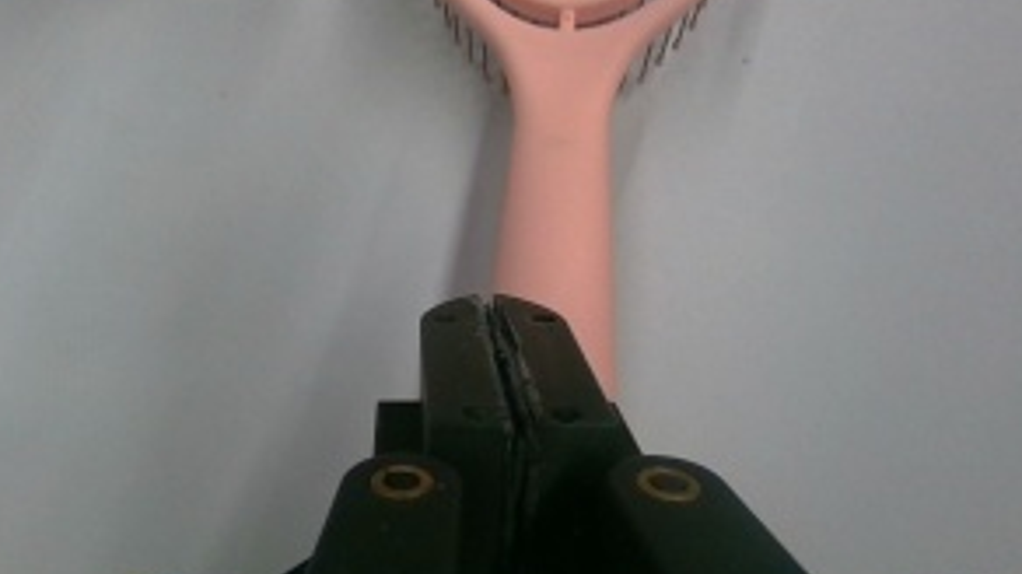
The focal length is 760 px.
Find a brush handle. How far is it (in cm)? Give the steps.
Pixel: (558, 243)
Edges: (502, 232), (610, 232)
Span in the image = 610 − 502 = 108 px
True span ≈ 2.2 cm
Distance from the camera = focal length × true span / span in the image = 760 × 2.2 / 108 = 15.5 cm
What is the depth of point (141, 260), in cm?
18.3
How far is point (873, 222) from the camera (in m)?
0.174
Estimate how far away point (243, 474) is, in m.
0.170
